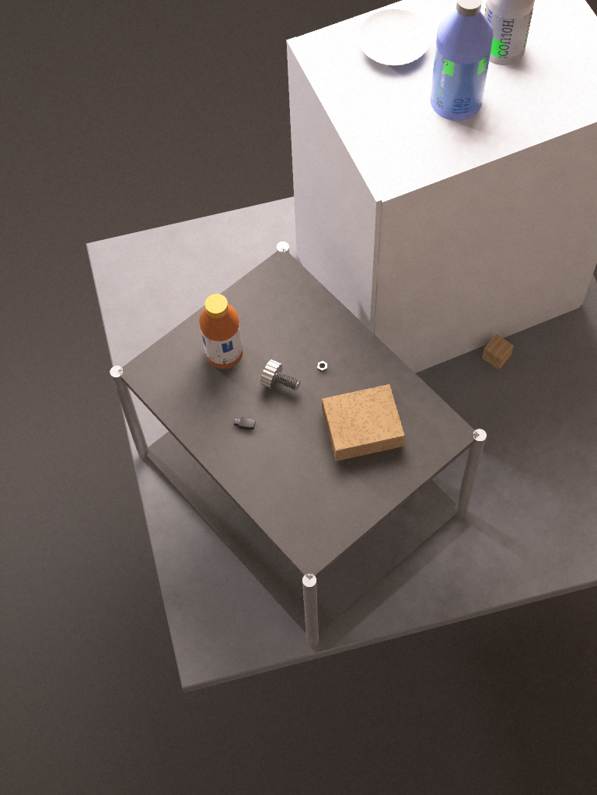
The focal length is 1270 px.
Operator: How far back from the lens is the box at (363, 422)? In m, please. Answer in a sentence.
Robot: From where the picture was taken, the box at (363, 422) is about 1.72 m away.
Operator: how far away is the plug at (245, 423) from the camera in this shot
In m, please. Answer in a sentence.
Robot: From where the picture was taken, the plug at (245, 423) is about 1.75 m away.
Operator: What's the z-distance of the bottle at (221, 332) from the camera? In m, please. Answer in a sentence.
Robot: The distance from the camera to the bottle at (221, 332) is 1.71 m.
